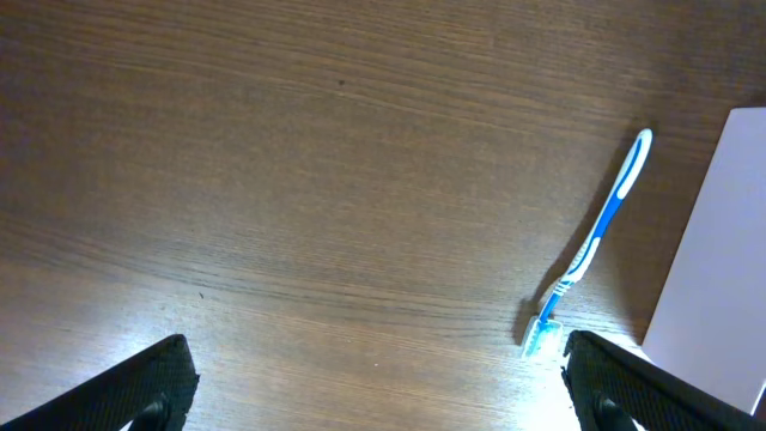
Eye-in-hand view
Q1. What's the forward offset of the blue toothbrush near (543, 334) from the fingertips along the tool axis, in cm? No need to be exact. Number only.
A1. 16

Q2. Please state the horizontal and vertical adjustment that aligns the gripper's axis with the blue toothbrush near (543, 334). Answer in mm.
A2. right 124 and down 143

